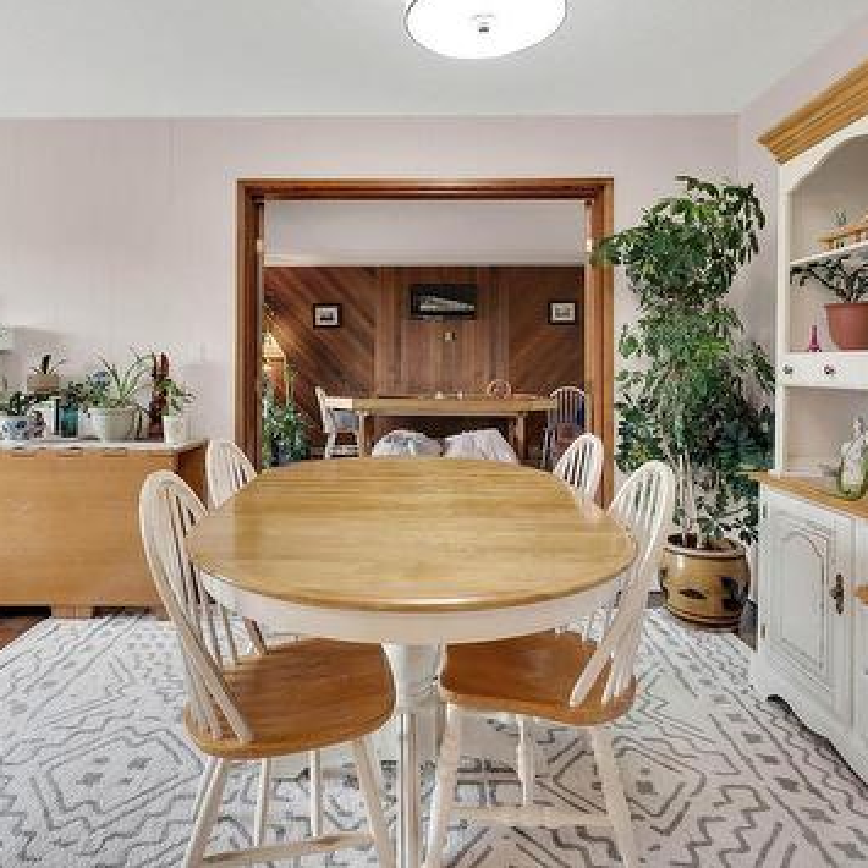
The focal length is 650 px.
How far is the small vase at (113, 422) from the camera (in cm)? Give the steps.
Endpoints: (89, 422), (136, 422)
Real size ≈ 22.4 cm
Apparent size = 136 - 89 = 47 px
Depth = focal length × real size / apparent size = 650 × 22.4 / 47 = 309.8 cm
